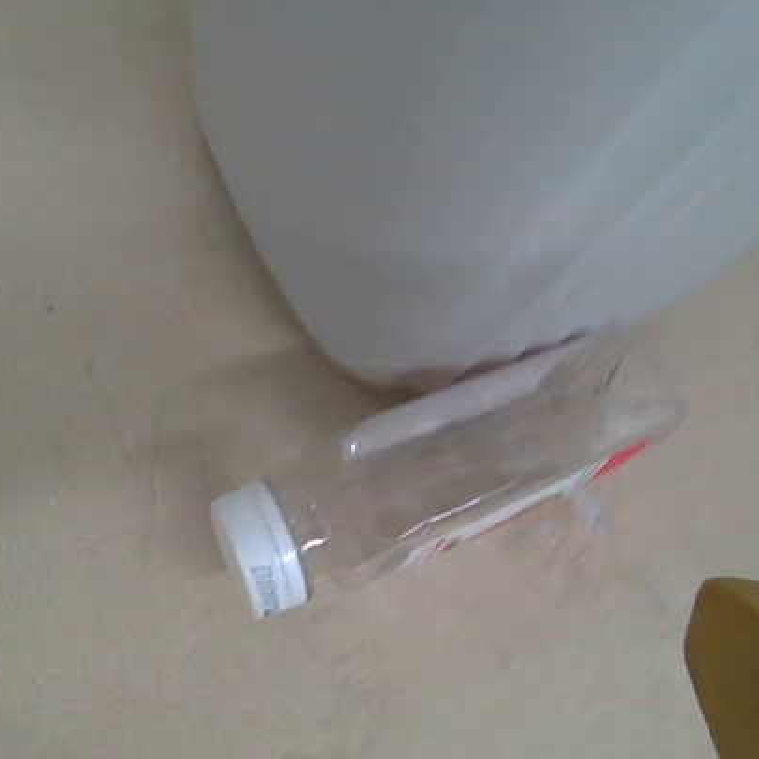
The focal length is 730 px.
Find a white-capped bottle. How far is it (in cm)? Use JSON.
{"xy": [440, 468], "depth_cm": 22.7}
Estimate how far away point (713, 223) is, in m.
0.200
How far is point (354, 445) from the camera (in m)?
0.232
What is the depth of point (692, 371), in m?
0.325
